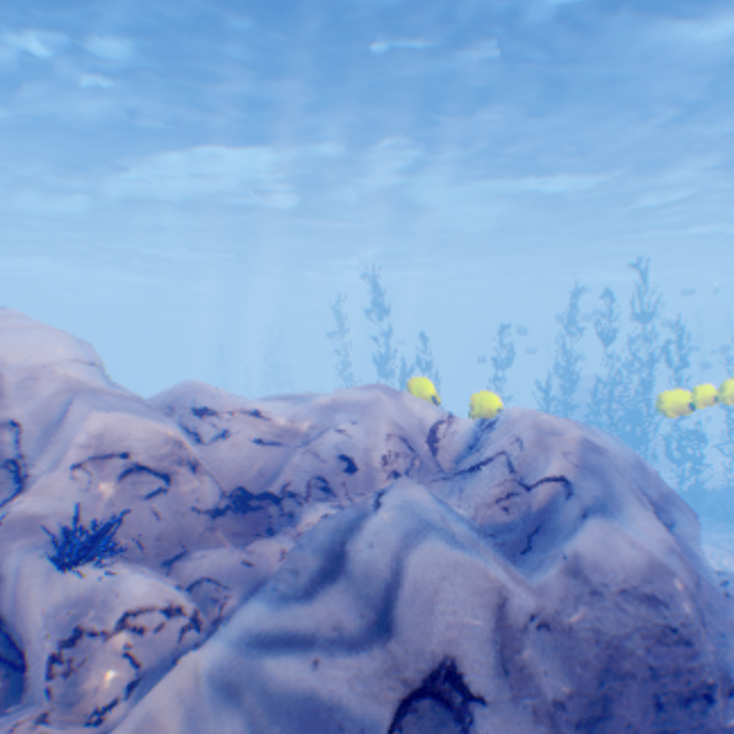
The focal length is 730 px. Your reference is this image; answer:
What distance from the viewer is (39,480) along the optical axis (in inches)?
245

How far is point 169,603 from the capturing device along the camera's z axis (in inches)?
216

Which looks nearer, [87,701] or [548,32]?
[87,701]

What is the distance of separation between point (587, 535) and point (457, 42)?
16.5 m

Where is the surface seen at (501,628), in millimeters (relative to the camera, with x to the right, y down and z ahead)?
(863, 1670, 4388)

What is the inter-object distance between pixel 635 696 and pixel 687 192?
1257 inches

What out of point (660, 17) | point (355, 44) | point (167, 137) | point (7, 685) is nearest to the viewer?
point (7, 685)

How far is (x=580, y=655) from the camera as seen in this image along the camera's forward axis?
15.5 ft

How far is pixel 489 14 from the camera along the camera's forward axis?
1748cm

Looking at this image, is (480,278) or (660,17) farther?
(480,278)

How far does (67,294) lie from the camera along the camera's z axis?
73.8m

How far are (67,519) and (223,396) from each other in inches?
85.1

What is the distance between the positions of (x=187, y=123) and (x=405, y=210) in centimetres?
1377

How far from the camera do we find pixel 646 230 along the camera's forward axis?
4084 centimetres

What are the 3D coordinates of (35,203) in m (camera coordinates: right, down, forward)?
(-14.87, -7.18, 37.09)

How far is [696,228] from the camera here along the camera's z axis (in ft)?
131

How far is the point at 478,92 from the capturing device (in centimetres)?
2195

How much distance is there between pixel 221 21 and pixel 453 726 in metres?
17.9

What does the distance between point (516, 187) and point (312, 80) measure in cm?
1332

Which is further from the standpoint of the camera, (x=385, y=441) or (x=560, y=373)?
(x=560, y=373)

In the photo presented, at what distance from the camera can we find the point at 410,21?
1801 cm

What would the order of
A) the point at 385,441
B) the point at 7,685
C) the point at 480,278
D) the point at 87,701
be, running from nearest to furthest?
the point at 87,701 → the point at 7,685 → the point at 385,441 → the point at 480,278

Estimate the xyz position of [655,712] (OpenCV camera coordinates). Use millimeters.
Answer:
(2134, 2552, 4871)
